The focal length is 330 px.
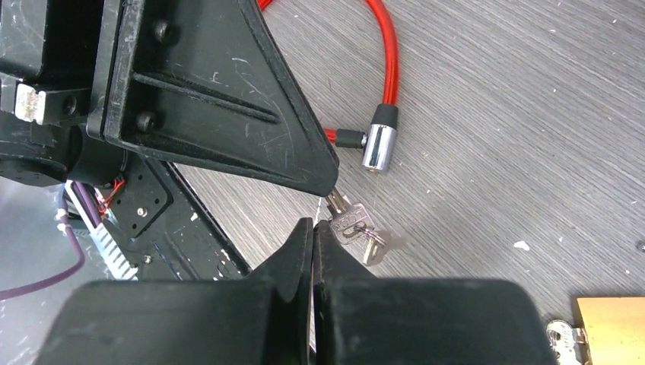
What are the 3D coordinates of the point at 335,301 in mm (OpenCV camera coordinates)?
(2, 13, 36)

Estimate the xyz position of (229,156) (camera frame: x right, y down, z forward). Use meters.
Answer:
(-0.033, -0.011, 0.122)

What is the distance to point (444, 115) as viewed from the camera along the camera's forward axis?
29.3 centimetres

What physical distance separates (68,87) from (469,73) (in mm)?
298

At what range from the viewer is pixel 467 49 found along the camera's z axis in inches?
11.69

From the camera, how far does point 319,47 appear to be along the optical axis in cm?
34.5

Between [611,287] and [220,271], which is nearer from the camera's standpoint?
[611,287]

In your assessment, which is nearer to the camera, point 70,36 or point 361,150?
point 70,36

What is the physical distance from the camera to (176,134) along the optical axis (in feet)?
0.382

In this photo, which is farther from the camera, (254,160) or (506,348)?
(254,160)

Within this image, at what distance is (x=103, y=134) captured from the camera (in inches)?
3.98

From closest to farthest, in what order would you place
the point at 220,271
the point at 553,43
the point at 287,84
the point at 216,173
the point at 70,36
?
1. the point at 70,36
2. the point at 287,84
3. the point at 553,43
4. the point at 220,271
5. the point at 216,173

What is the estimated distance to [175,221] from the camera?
0.363m

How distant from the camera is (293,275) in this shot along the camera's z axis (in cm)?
8.3

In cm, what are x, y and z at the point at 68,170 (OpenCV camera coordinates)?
(-25.3, -1.6, 33.0)

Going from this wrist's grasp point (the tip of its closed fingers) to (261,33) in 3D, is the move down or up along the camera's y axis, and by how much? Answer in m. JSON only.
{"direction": "up", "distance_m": 0.068}

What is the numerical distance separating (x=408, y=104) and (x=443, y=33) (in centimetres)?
7.6

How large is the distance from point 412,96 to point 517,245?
0.510 ft

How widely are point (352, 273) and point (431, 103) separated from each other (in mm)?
253

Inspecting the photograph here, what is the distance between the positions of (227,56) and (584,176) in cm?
27.9

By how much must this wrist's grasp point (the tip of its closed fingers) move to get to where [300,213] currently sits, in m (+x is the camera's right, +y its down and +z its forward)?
(-0.015, 0.008, 0.172)

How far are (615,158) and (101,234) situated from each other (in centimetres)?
51.5

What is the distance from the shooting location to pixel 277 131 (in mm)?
121

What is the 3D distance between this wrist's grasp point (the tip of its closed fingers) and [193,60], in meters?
0.082

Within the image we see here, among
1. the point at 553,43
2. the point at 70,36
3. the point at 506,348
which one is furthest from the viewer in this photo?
the point at 553,43

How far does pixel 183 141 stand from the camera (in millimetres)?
117

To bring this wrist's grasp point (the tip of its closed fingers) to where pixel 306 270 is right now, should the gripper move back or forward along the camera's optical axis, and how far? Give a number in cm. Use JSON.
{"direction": "back", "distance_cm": 6.1}
